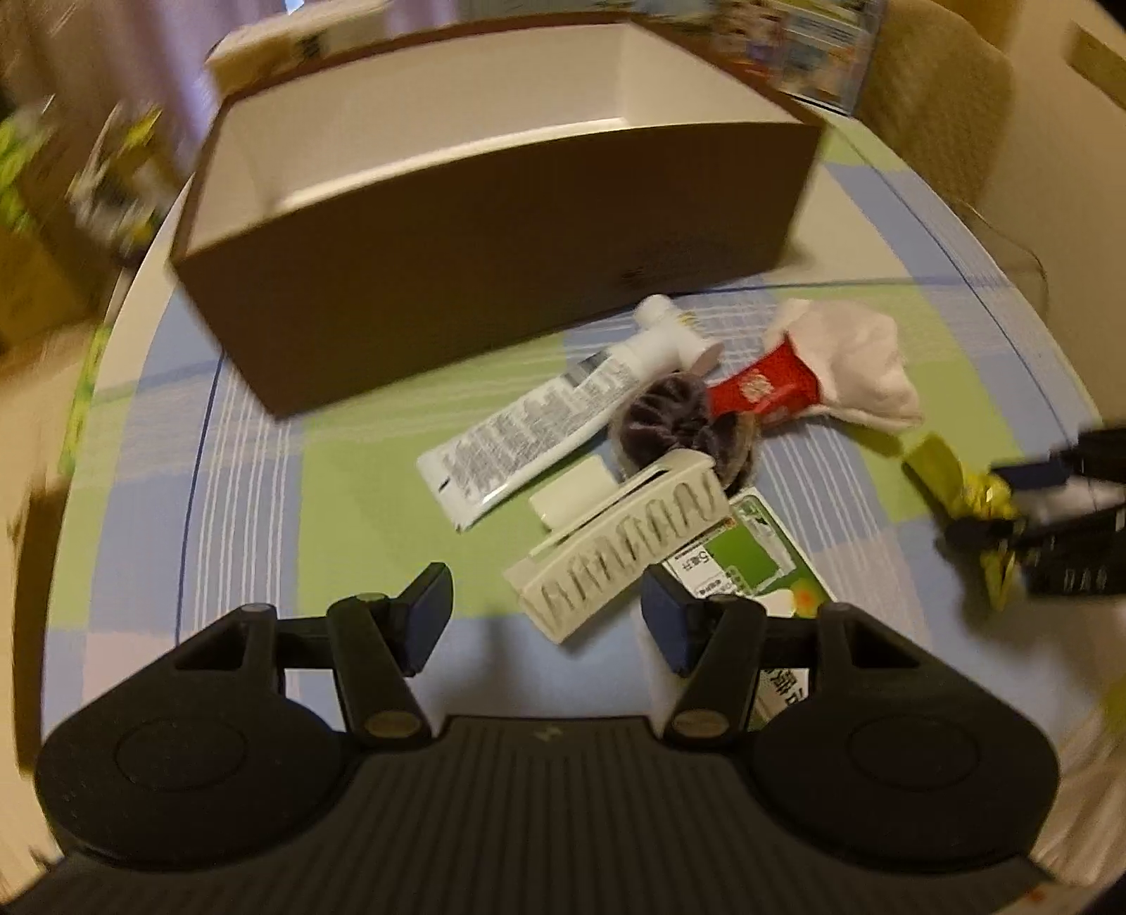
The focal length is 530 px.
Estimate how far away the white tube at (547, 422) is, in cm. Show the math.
True size ~ 15.5 cm
Edges: (436, 498), (690, 326)
Size in pixels = sqrt((690 - 436)**2 + (498 - 326)**2) = 307 px
Distance = focal length * true size / size in pixels = 530 * 15.5 / 307 = 26.8 cm
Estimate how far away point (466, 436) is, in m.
0.254
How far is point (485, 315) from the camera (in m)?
0.265
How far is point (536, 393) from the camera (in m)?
0.264
